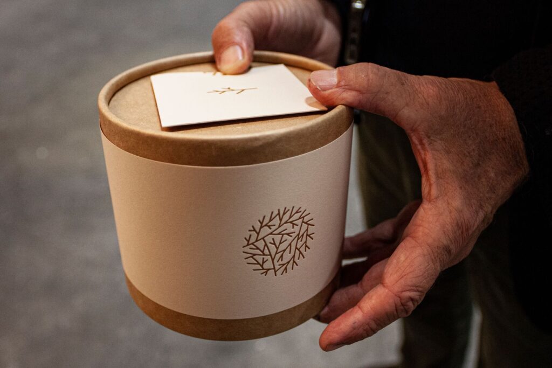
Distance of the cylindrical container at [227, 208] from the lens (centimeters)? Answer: The cylindrical container at [227, 208] sits 40.6 cm from the camera.
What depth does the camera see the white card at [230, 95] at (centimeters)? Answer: In this image, the depth of the white card at [230, 95] is roughly 46.0 cm.
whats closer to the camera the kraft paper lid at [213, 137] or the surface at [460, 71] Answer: Of the kraft paper lid at [213, 137] and the surface at [460, 71], the camera is closer to the kraft paper lid at [213, 137].
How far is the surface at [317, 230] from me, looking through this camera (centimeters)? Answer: Along the camera's viewing axis, the surface at [317, 230] is 44.0 cm out.
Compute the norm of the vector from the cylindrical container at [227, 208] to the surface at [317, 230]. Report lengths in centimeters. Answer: The segment joining the cylindrical container at [227, 208] and the surface at [317, 230] has a length of 6.3 cm.
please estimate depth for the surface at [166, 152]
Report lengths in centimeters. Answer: In this image, the depth of the surface at [166, 152] is roughly 39.8 cm.
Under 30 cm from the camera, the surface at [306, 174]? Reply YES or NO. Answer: NO.
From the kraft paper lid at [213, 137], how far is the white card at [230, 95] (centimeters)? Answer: The kraft paper lid at [213, 137] and the white card at [230, 95] sit about 7.5 cm from each other.
